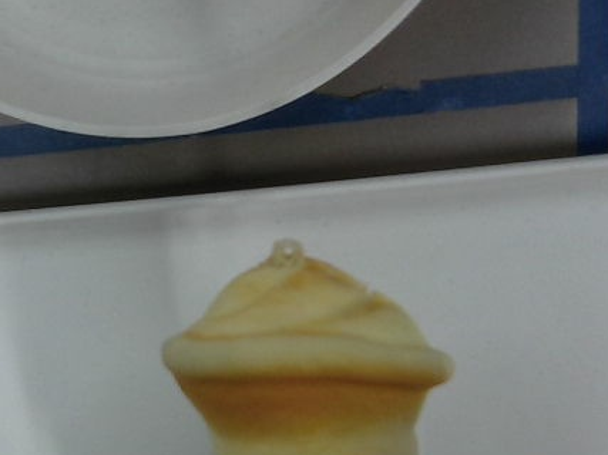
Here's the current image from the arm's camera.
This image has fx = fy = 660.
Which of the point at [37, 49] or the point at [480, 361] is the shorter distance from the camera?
point at [37, 49]

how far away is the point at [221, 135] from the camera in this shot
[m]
0.205

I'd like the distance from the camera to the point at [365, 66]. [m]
0.200

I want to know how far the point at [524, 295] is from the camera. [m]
0.222

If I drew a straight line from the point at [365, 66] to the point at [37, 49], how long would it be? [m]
0.097

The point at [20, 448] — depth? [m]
0.236

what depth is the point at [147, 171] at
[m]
0.208

